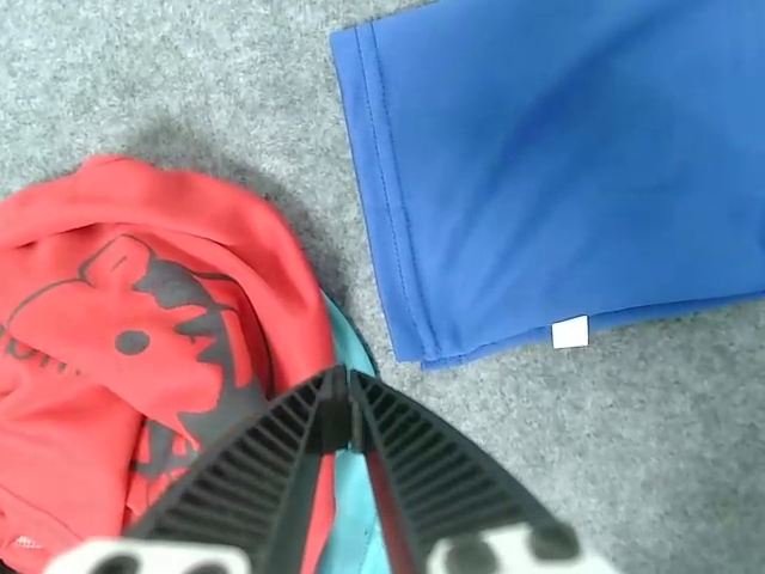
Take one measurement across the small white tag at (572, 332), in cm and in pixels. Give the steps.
Physical size: about 1.5 cm
Opposite edges: (552, 332), (588, 332)
Size in pixels = 588 - 552 = 36 px
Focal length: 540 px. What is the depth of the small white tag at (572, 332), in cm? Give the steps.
Depth = focal length * physical size / size in pixels = 540 * 1.5 / 36 = 22.5 cm
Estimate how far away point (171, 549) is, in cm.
7.2
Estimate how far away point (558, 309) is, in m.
0.232
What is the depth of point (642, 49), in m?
0.215
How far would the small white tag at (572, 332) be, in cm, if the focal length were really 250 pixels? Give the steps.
Depth = focal length * physical size / size in pixels = 250 * 1.5 / 36 = 10.4 cm
